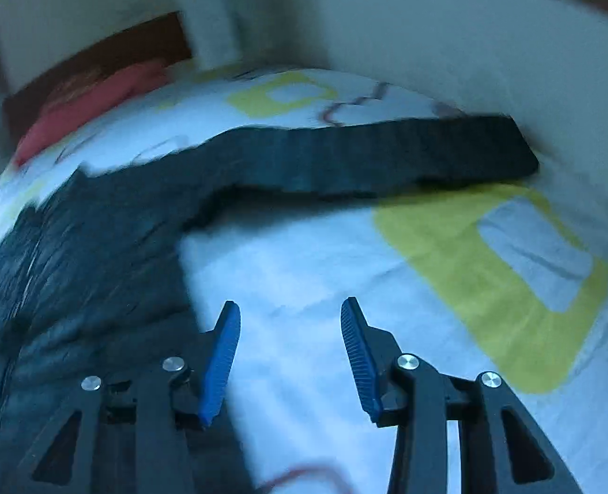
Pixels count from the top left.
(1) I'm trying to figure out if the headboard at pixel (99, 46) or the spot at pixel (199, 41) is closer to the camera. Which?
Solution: The spot at pixel (199, 41) is closest.
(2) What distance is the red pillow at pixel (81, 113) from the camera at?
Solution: The red pillow at pixel (81, 113) sits about 88.1 centimetres away.
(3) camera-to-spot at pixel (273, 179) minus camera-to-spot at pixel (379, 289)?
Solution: The spot at pixel (273, 179) sits 6.8 centimetres further back.
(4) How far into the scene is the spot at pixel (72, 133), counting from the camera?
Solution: 85.0 centimetres from the camera.
